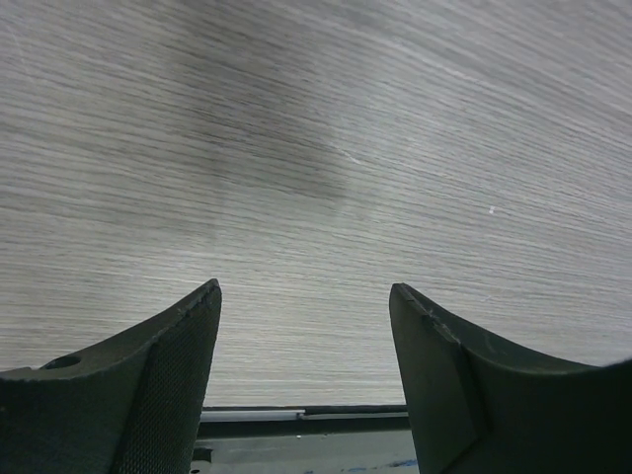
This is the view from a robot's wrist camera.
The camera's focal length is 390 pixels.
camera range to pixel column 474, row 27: 5.3 inches
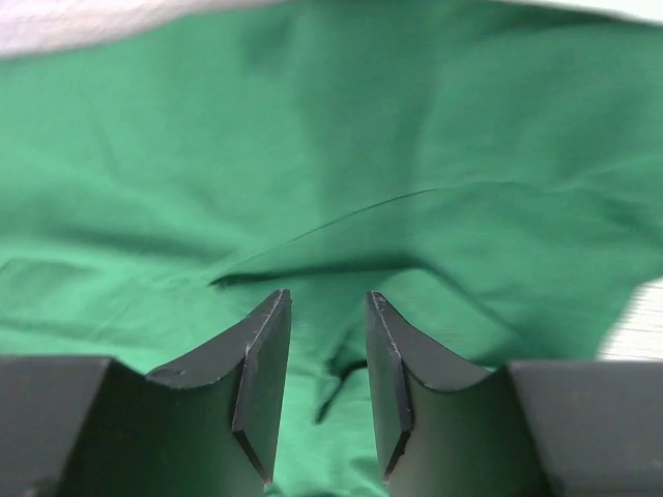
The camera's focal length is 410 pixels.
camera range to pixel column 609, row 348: 7.4 inches
